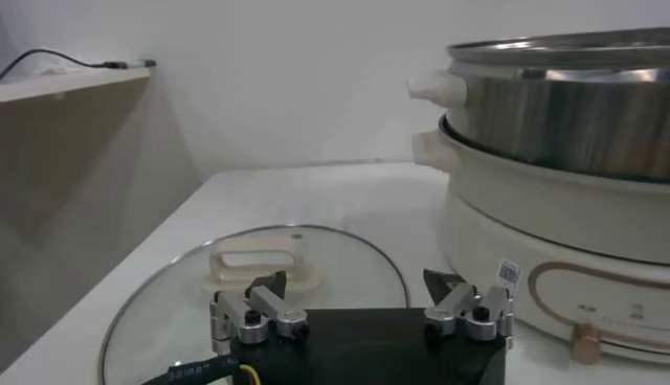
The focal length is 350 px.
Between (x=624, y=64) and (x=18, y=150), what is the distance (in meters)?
1.012

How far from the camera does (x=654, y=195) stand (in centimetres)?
19.8

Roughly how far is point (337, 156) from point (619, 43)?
1.508 ft

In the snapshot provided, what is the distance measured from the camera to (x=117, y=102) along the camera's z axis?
2.244ft

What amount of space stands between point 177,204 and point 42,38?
0.393 meters

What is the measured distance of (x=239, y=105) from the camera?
26.53 inches

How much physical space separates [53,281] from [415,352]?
3.638 feet

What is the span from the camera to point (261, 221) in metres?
0.511

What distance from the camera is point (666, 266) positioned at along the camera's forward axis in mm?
215

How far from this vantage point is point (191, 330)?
321 millimetres

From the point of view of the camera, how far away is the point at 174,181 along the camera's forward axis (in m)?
0.757

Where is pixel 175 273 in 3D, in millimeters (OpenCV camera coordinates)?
(-188, 88, 404)

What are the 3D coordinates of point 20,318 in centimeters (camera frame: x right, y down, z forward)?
(-90.1, 34.4, 98.1)

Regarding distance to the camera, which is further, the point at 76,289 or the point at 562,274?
the point at 76,289

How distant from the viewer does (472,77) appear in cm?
26.5

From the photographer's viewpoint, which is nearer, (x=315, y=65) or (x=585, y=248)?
(x=585, y=248)

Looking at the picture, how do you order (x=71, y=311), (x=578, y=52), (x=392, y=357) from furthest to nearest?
(x=71, y=311), (x=578, y=52), (x=392, y=357)
